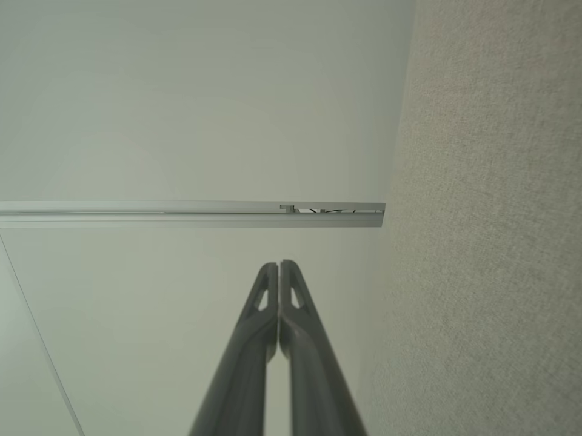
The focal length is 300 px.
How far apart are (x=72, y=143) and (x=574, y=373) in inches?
34.09

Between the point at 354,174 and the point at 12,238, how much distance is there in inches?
35.44

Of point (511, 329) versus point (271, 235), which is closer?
point (511, 329)

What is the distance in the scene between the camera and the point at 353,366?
899mm

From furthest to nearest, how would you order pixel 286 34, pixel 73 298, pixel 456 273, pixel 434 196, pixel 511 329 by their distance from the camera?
pixel 73 298 > pixel 286 34 > pixel 434 196 > pixel 456 273 > pixel 511 329

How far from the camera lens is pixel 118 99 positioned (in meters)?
0.645

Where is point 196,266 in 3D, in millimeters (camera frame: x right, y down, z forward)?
(-257, 130, 785)

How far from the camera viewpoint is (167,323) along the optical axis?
84.0cm

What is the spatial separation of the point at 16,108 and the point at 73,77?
0.159 m

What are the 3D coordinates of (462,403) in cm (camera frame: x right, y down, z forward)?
(12.5, 13.5, 21.1)

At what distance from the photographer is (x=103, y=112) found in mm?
651

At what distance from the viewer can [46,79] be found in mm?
624

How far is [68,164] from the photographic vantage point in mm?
684

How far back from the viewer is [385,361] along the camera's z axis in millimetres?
368

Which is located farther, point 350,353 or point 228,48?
point 350,353

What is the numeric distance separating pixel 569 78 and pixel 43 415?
146.9 cm

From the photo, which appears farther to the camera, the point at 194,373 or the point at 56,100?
the point at 194,373

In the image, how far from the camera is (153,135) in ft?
2.206

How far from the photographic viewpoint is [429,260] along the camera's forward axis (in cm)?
27.9

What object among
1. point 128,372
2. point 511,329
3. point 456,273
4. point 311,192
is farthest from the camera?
point 128,372

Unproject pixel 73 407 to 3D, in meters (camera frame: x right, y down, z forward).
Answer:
(-0.756, 0.658, 0.927)

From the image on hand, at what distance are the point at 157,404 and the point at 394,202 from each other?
1.036 meters

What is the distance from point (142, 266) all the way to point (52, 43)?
53.2cm
